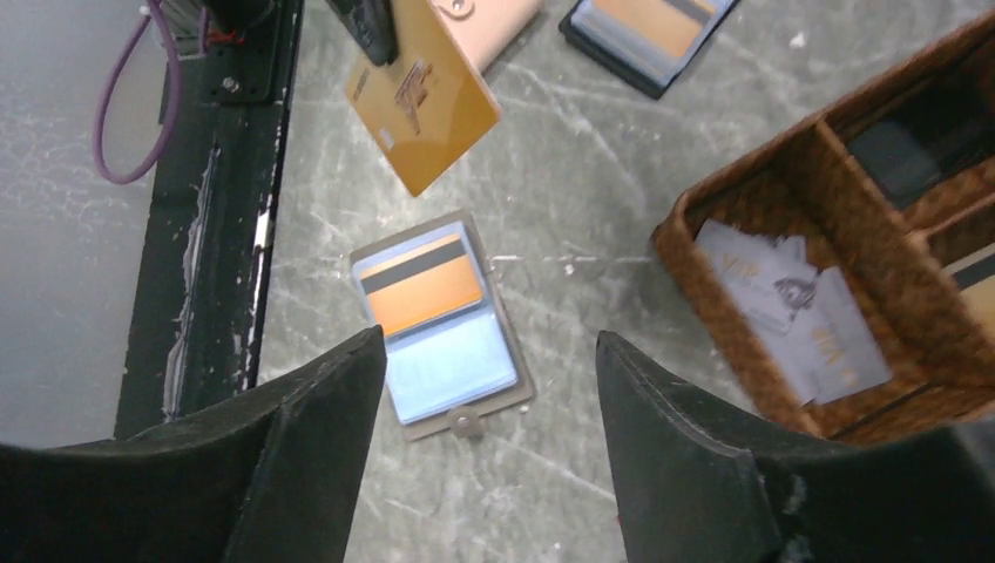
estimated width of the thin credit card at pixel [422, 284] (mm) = 55
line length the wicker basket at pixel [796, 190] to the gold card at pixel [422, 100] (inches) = 12.5
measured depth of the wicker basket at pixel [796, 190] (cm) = 37.6
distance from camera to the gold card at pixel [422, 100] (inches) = 6.7
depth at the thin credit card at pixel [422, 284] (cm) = 39.3
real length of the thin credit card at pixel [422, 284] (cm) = 8.6
